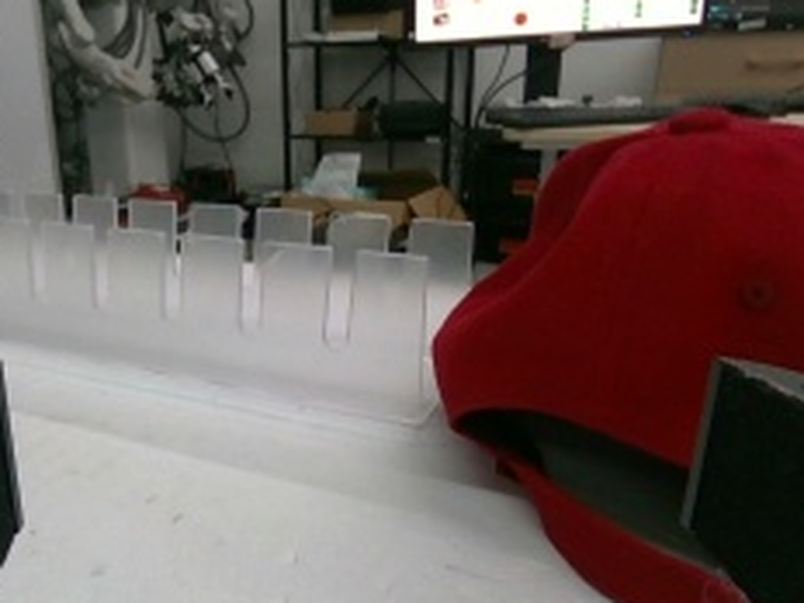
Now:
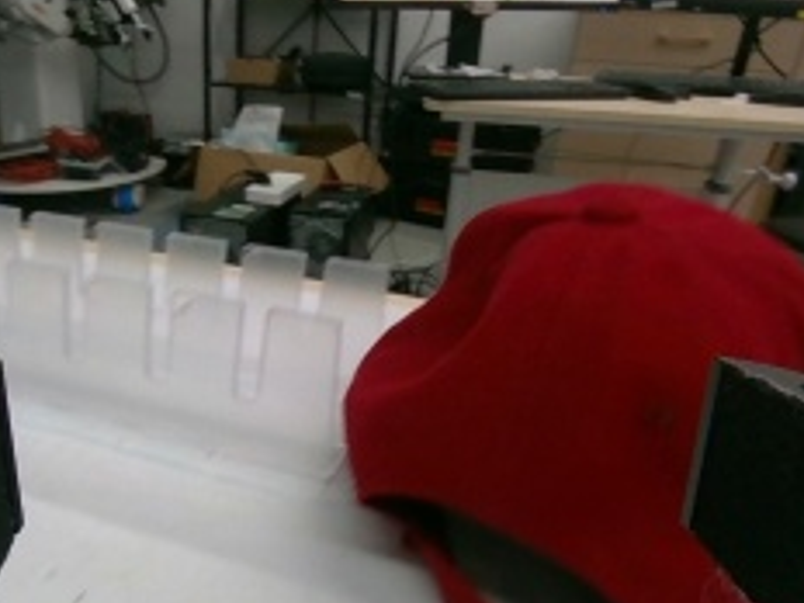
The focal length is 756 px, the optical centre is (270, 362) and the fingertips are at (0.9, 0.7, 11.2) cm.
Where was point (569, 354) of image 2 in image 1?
[662, 243]
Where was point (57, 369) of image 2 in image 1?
[154, 335]
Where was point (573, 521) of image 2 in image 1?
[674, 409]
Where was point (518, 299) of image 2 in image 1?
[605, 203]
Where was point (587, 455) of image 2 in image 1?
[685, 341]
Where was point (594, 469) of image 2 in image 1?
[693, 354]
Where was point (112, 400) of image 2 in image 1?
[205, 363]
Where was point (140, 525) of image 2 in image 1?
[234, 462]
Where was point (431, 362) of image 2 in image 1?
[519, 276]
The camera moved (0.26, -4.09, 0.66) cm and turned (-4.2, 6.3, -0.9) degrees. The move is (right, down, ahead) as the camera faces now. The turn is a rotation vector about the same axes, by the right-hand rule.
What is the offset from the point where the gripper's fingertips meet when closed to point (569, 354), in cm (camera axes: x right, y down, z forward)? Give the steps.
Same point in image 1: (662, 243)
Lens distortion: small
With the camera's turn undone = (662, 243) rotated by (4.2, -6.3, 0.9) degrees = (568, 198)
Shift in y = 198 - 354 = -156 px
Pixels from centre = 198 - 362 = -164 px
Depth = (focal length · move down - pixels from centre · move ahead) / shift = (756 · (-4.09) - (-164) · 0.66) / (-156) = (-3092.04 - (-108.24)) / (-156) = -2983.8 / (-156) = 19.1 cm
Right of the camera = (x - centre x) · depth / focal length = (569 - 270) · 19.1 / 756 = 7.6 cm
Down from the camera = (y - centre y) · depth / focal length = (354 - 362) · 19.1 / 756 = -0.2 cm
From the fingertips = (right, down, depth) - fingertips = (7.6, -0.2, 19.1) - (0.9, 0.7, 11.2) = (6.7, -0.9, 7.9) cm
Between the fingers? no
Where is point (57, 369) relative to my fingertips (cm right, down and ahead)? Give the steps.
Same point in image 1: (154, 335)
Lens distortion: small
With the camera's turn undone = (154, 335) rotated by (4.2, -6.3, 0.9) degrees = (67, 275)
Shift in y = 275 - 369 = -94 px
Pixels from centre = 275 - 362 = -87 px
Depth = (focal length · move down - pixels from centre · move ahead) / shift = (756 · (-4.09) - (-87) · 0.66) / (-94) = (-3092.04 - (-57.42)) / (-94) = -3034.62 / (-94) = 32.3 cm
Right of the camera = (x - centre x) · depth / focal length = (57 - 270) · 32.3 / 756 = -9.1 cm
Down from the camera = (y - centre y) · depth / focal length = (369 - 362) · 32.3 / 756 = 0.3 cm
From the fingertips = (right, down, depth) - fingertips = (-9.1, 0.3, 32.3) - (0.9, 0.7, 11.2) = (-10.0, -0.4, 21.1) cm
Between the fingers? no
